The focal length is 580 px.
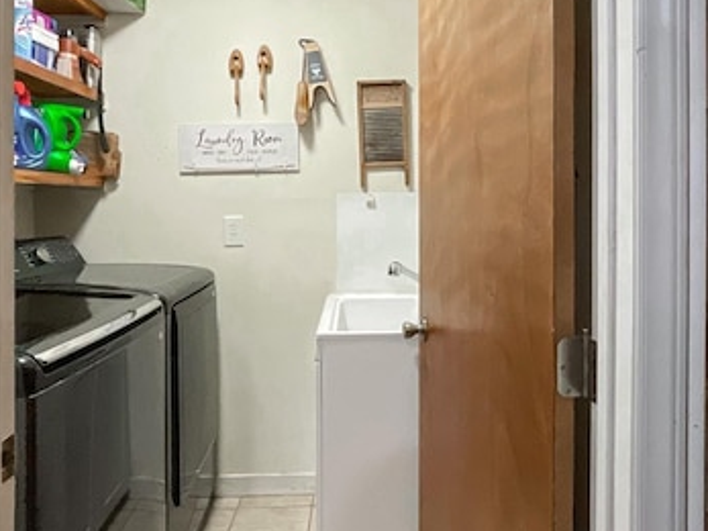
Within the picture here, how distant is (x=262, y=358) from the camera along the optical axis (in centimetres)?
265

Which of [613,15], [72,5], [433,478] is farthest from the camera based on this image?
[72,5]

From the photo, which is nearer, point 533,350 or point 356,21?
point 533,350

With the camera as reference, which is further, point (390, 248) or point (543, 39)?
point (390, 248)

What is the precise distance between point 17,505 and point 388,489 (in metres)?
1.06

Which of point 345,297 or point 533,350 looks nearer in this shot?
point 533,350

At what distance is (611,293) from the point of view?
2.54 feet

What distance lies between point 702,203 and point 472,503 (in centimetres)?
84

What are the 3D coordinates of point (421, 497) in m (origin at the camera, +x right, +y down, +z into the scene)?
(0.20, 0.66, 1.74)

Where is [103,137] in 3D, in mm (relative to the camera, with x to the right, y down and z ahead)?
(-1045, -544, 2453)

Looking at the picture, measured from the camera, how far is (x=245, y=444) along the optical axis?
269cm

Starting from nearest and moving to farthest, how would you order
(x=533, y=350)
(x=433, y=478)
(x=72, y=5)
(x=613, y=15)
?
1. (x=613, y=15)
2. (x=533, y=350)
3. (x=433, y=478)
4. (x=72, y=5)

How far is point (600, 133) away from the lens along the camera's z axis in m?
0.78

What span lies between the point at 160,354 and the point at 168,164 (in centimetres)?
109

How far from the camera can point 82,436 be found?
1.25 metres

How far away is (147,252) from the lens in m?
2.60

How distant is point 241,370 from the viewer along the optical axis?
265 cm

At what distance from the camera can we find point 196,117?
2.54 m

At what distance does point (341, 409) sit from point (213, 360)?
0.92m

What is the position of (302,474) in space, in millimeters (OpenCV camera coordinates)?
(-218, 916, 2696)

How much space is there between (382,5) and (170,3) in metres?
0.93

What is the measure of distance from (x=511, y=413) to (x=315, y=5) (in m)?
2.08

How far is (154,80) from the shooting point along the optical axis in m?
2.53
